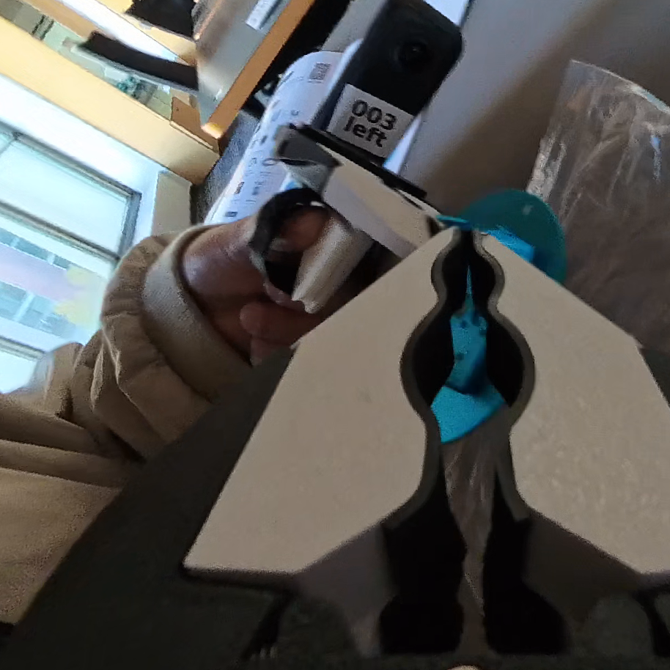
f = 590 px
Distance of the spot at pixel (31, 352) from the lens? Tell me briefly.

2990 millimeters from the camera.

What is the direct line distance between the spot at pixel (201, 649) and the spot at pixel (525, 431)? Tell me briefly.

~44 millimeters

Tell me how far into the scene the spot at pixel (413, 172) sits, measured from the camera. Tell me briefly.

It's 370 millimeters away.

